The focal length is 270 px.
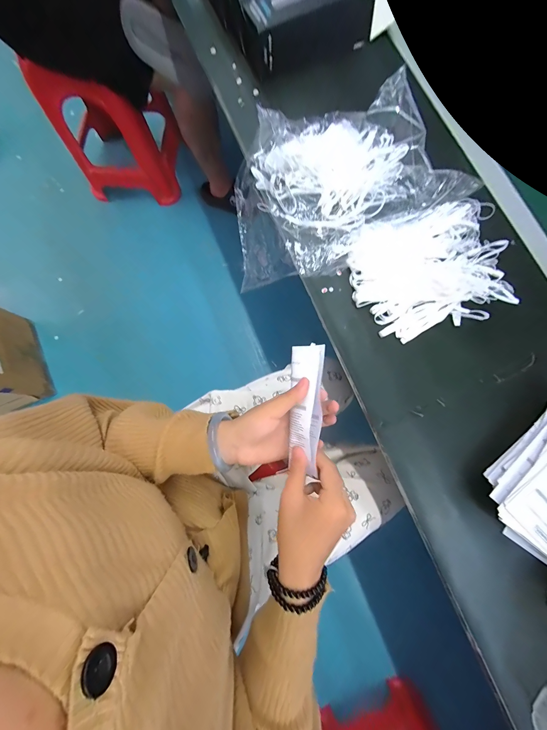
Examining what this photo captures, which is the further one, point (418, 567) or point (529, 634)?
point (418, 567)

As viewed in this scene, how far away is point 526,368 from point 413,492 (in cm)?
21.4

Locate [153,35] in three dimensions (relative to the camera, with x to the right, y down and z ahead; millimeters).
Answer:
(-290, -796, 642)

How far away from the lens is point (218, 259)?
4.485 ft

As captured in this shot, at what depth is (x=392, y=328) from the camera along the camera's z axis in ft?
1.173

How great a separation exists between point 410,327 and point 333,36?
1.582 feet

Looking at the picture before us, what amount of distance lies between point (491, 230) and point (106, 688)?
590mm

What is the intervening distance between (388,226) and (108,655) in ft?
1.642

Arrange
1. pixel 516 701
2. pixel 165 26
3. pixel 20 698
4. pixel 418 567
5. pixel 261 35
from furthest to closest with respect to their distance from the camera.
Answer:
1. pixel 418 567
2. pixel 165 26
3. pixel 261 35
4. pixel 516 701
5. pixel 20 698

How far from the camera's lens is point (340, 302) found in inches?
14.72

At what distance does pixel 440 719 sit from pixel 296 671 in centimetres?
111.9

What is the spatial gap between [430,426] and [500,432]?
0.079m

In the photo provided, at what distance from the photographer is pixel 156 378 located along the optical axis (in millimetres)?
1407

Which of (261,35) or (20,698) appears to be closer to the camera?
(20,698)

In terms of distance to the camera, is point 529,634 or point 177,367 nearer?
point 529,634

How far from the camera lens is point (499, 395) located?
1.105 ft

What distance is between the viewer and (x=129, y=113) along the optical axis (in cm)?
103.5

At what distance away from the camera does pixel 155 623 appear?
201 mm

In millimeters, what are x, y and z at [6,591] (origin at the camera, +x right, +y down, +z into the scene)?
(-148, 125, 147)

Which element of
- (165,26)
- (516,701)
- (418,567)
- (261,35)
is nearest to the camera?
(516,701)

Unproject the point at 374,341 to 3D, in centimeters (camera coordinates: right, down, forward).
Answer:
(13.9, -3.2, 36.4)

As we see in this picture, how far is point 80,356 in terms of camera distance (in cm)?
125.1

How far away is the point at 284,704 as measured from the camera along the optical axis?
254 millimetres
